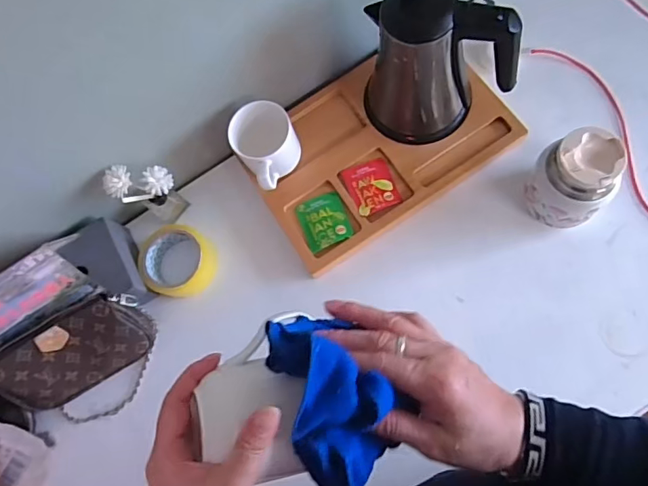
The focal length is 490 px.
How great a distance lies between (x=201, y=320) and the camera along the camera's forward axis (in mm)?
690

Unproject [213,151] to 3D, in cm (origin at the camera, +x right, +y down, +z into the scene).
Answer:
(-15.8, -13.2, 70.8)

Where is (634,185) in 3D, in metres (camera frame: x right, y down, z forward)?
(0.421, -0.078, 0.656)

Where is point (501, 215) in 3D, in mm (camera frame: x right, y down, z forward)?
(237, -37, 651)

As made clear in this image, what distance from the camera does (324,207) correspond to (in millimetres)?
683

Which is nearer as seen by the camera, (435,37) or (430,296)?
(435,37)

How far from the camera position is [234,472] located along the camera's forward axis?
30.0cm

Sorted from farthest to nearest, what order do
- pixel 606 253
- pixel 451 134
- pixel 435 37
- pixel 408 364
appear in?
1. pixel 451 134
2. pixel 606 253
3. pixel 435 37
4. pixel 408 364

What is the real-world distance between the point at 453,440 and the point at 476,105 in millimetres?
518

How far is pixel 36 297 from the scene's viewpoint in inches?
24.12

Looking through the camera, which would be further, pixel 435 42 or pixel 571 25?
pixel 571 25

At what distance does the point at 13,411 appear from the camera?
65.4 cm

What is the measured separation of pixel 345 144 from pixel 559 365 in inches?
15.87

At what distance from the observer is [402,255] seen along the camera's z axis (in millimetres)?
658

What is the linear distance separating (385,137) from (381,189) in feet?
0.272

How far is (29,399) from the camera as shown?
0.630 metres

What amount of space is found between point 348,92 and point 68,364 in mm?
531

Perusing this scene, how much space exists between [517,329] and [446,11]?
391mm

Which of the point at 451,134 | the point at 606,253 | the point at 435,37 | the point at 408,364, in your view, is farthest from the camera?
the point at 451,134

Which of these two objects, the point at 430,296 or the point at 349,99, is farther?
the point at 349,99

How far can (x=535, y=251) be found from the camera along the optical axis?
2.065 feet

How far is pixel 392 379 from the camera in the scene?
1.046ft

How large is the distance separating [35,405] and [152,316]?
6.78 inches
